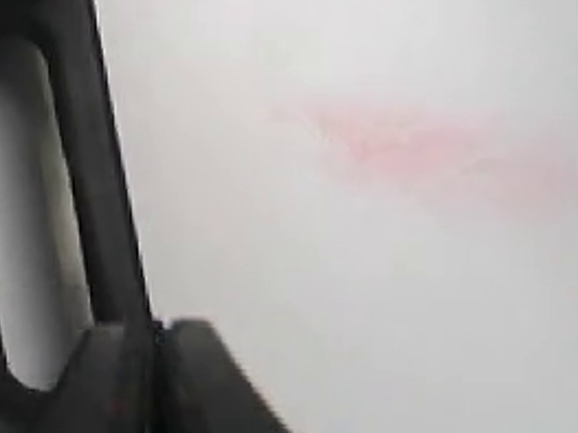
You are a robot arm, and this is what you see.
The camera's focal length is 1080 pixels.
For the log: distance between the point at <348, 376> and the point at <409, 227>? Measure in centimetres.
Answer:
4.6 centimeters
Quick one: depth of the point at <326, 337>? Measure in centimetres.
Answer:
31.2 centimeters
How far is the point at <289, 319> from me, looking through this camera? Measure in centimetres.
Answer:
31.0 centimeters
